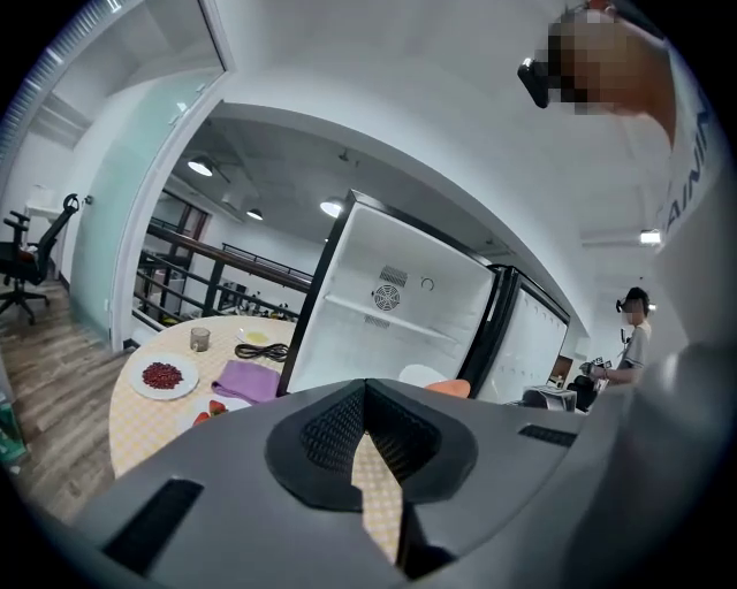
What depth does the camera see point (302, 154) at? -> I'd estimate 240.1 cm.
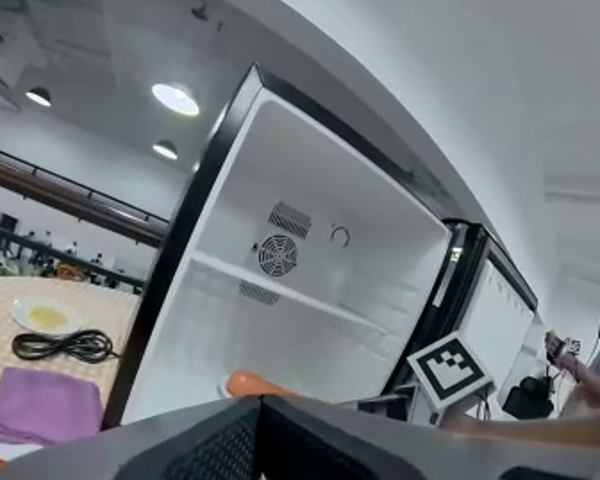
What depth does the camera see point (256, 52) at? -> I'd estimate 257.4 cm.
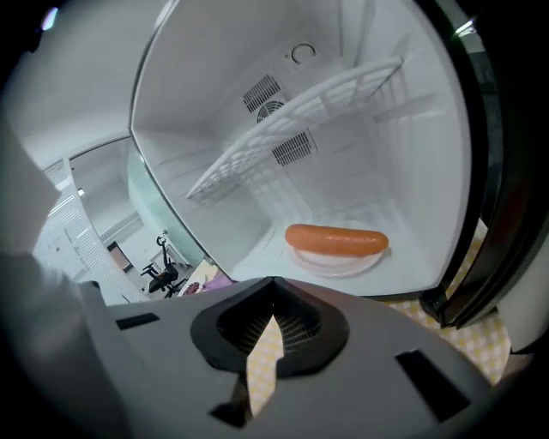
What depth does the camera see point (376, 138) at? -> I'd estimate 18.2 cm.
